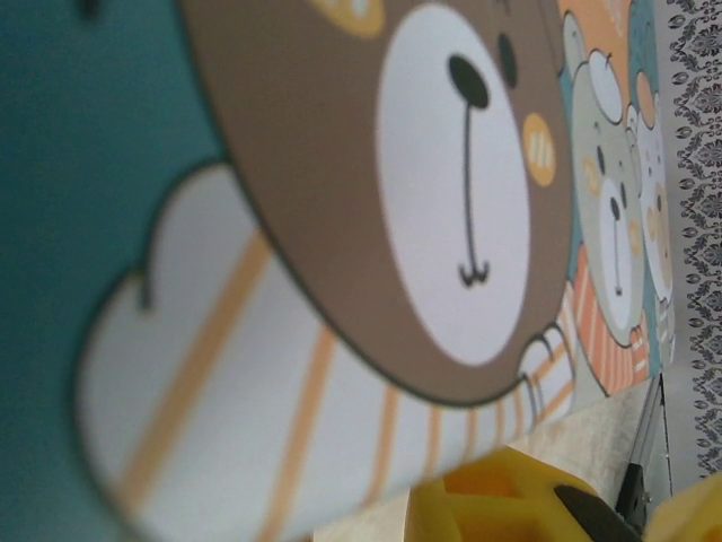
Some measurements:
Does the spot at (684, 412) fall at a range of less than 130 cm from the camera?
Yep.
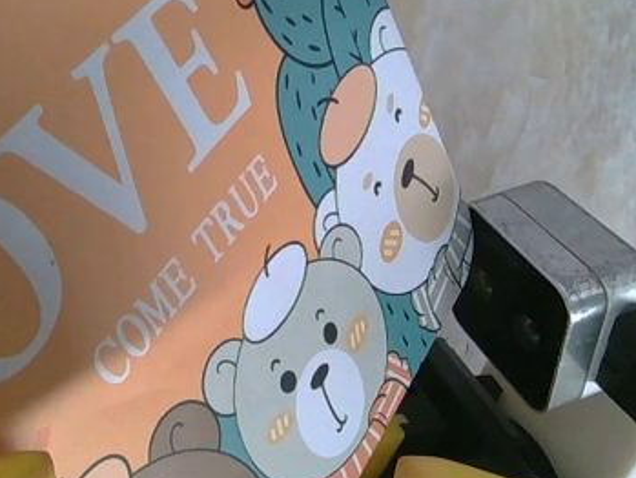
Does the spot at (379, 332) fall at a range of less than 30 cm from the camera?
Yep.
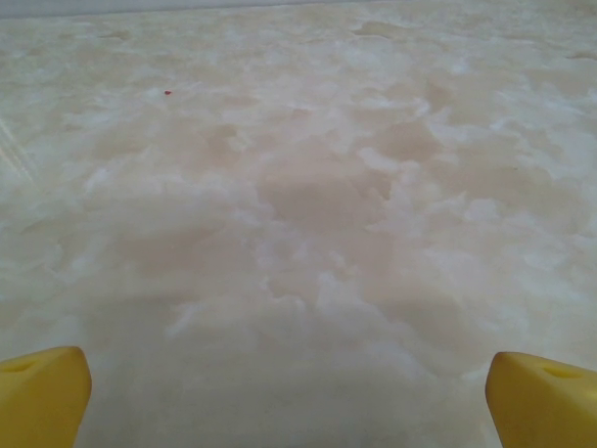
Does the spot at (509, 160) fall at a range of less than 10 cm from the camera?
Nope.
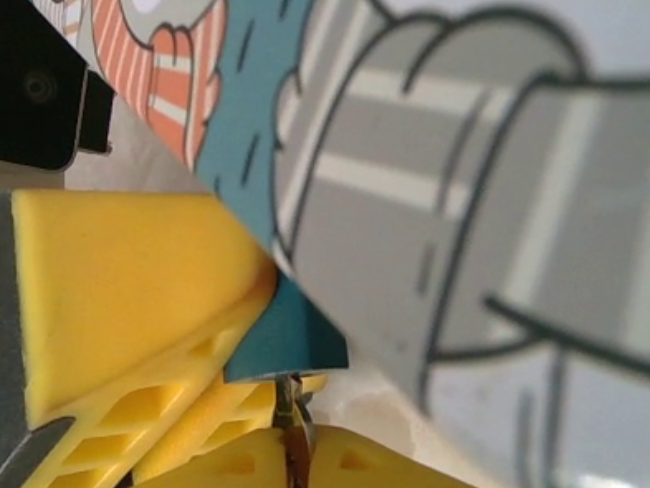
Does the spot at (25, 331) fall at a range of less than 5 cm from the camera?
Nope.
